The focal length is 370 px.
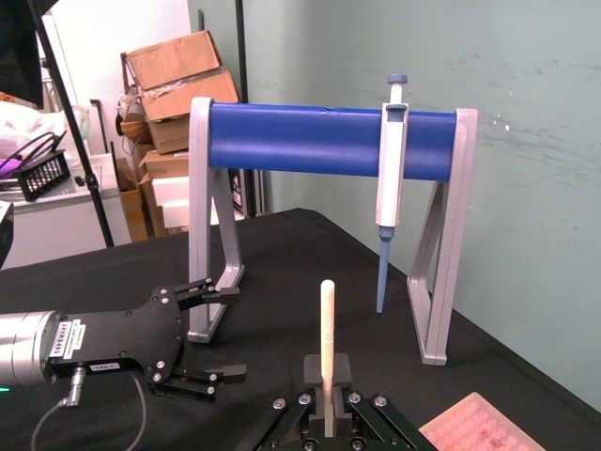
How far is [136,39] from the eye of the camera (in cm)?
210.5

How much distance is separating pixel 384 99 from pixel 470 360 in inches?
27.29

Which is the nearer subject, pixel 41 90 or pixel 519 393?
pixel 519 393

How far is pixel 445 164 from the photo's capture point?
1.242 ft

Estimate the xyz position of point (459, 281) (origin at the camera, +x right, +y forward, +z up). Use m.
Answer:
(0.359, 0.851, -0.115)

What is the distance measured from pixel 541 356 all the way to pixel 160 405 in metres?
0.70

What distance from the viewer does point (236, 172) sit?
1675mm

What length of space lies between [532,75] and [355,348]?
0.54 meters

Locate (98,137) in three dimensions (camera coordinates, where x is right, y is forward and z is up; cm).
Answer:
(-124.0, 220.9, 56.5)

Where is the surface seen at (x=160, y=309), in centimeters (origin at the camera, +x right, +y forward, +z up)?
(-12.4, 31.8, -6.7)

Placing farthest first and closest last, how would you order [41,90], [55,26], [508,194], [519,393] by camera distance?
[55,26] → [41,90] → [508,194] → [519,393]

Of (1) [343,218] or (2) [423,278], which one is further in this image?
(1) [343,218]

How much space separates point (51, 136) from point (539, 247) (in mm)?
1256

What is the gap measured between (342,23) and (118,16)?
1.63 meters

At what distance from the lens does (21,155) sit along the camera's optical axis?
1.06 m

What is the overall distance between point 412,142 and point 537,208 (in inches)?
16.39

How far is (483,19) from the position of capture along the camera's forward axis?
66.3 centimetres

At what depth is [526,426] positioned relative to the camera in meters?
0.36

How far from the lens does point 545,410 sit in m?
0.38

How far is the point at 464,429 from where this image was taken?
0.30m

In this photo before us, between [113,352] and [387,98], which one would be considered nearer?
[113,352]

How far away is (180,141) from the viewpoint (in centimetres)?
166.6

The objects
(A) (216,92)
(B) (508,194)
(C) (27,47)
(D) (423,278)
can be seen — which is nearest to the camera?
(D) (423,278)
